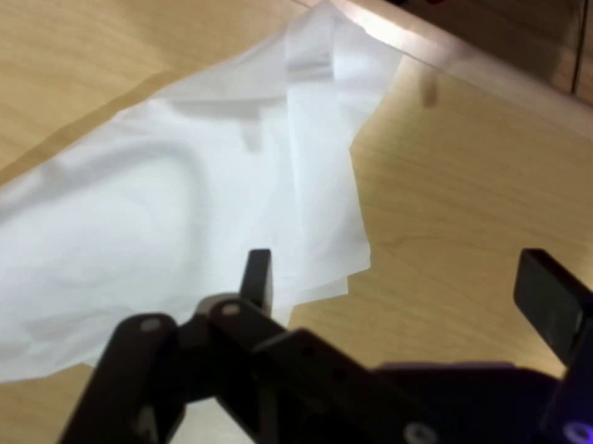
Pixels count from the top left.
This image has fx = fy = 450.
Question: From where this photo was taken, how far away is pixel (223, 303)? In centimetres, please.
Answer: I'd estimate 11.7cm.

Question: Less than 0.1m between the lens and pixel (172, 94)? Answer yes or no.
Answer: no

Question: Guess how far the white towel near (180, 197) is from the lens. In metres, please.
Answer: Maybe 0.228m.

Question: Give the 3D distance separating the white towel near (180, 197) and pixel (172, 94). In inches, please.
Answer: They're about 2.0in apart.

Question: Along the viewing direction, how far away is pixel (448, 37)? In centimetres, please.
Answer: The camera is 25.3cm from pixel (448, 37).

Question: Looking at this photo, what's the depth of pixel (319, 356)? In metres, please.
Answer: About 0.090m.

